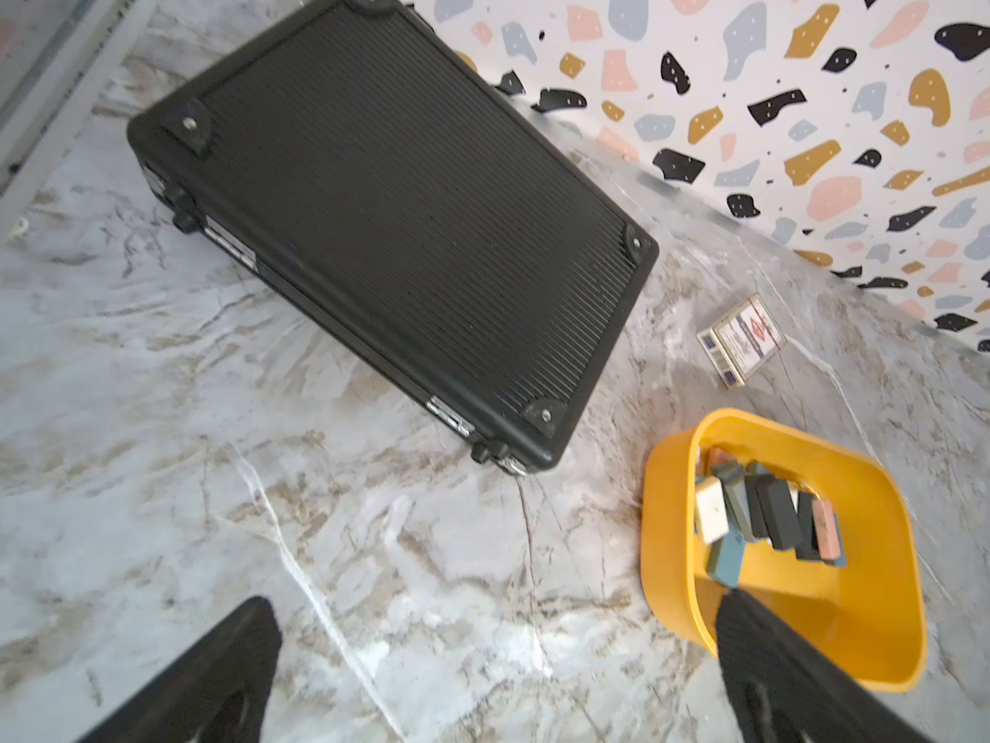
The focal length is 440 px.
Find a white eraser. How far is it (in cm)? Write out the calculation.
Location: (708, 494)
Edges: (706, 481), (716, 541)
Size in the image = √((716 - 706)² + (541 - 481)²) = 61 px
Actual size ≈ 4.8 cm
Depth = focal length × actual size / size in the image = 440 × 4.8 / 61 = 34.6 cm
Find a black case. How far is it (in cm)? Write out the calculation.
Location: (349, 160)
Edges: (224, 59), (600, 372)
Size in the image = √((600 - 224)² + (372 - 59)²) = 489 px
Actual size ≈ 29.0 cm
Depth = focal length × actual size / size in the image = 440 × 29.0 / 489 = 26.1 cm
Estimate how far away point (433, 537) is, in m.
0.290
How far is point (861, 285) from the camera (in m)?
0.591
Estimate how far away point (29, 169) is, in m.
0.265
